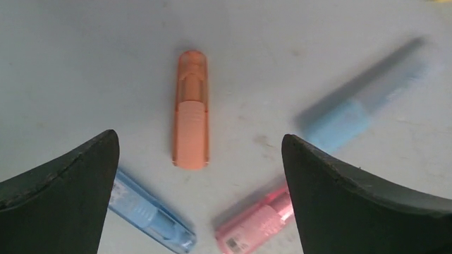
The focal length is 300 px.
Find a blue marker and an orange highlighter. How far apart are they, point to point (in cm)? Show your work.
Blue marker: pixel (135, 204), depth ≈ 21.8 cm
Orange highlighter: pixel (190, 129), depth ≈ 21.6 cm
Gap across the image ≈ 6.8 cm
Depth gap = 21.8 - 21.6 = 0.2 cm
Total distance = sqrt(gap across the image^2 + depth gap^2) = sqrt(6.8^2 + 0.2^2) = 6.8 cm
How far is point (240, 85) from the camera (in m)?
0.23
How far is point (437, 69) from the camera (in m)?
0.23
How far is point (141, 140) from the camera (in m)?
0.23
